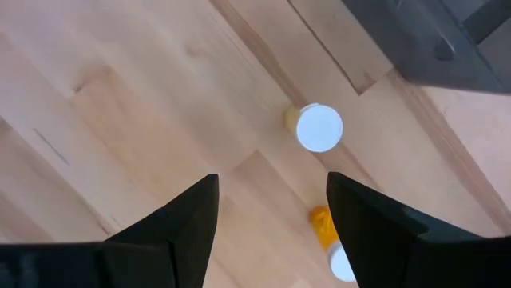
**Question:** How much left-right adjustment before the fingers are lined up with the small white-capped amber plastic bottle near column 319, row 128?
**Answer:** Right: 0.026 m.

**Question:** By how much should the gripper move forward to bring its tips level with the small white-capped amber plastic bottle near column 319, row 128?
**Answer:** 0.040 m.

